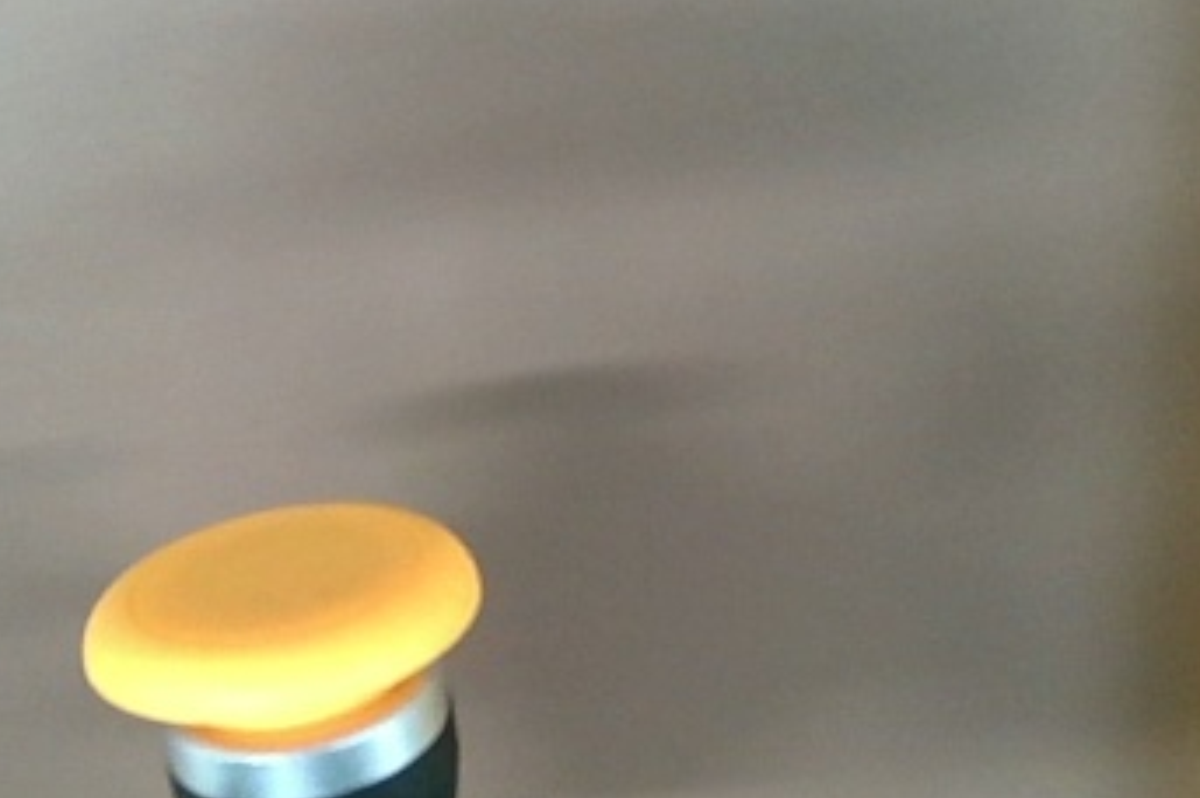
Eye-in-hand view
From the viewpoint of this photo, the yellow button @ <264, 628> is 12.4 cm away.
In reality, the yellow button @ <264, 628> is 3.8 cm wide.
